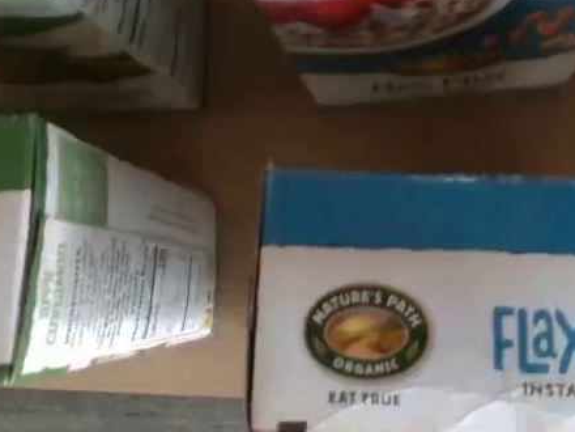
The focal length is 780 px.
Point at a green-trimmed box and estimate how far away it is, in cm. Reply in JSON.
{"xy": [79, 255], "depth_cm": 21.9}
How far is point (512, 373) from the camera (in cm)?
17.9
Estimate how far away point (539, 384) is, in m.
0.18
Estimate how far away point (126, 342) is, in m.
0.26
